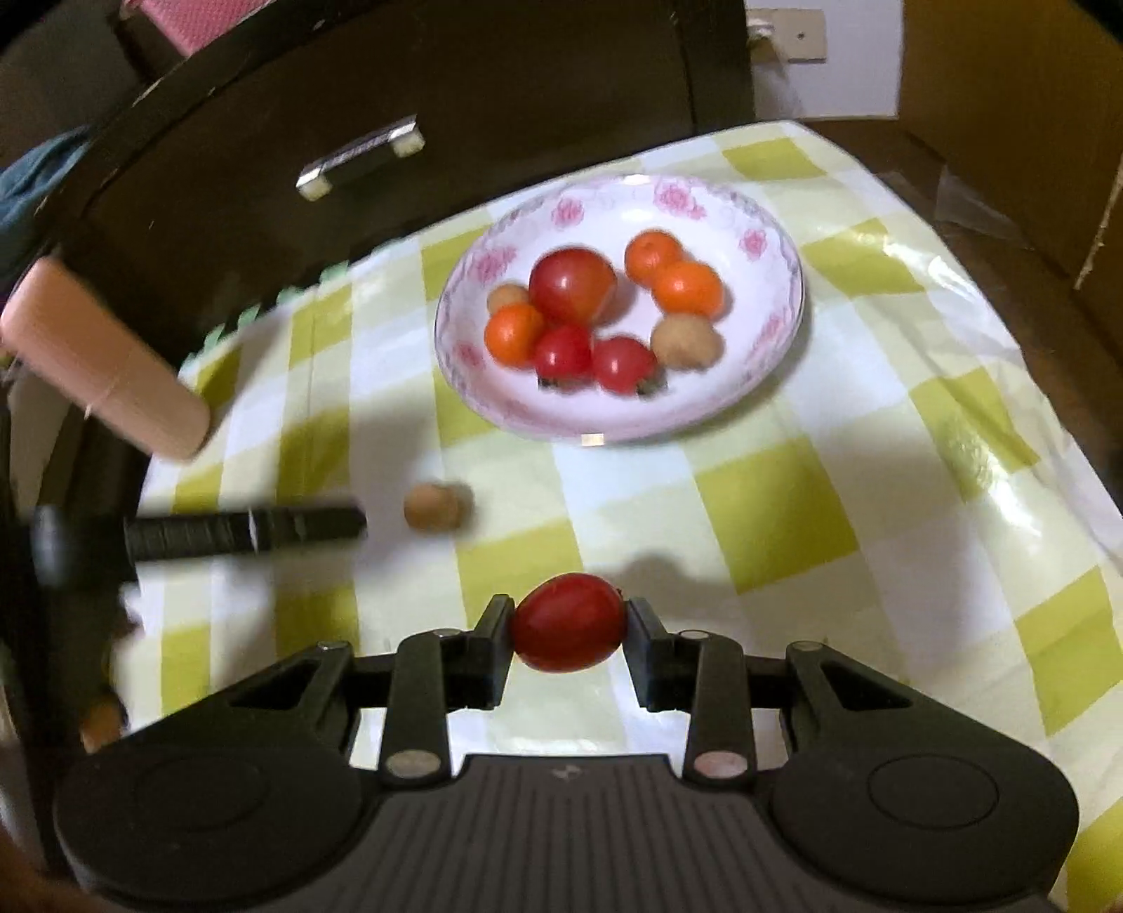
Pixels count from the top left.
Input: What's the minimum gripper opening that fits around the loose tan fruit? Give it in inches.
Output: 1.0
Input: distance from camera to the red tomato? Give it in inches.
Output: 5.2
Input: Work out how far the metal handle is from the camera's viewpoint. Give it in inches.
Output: 10.9
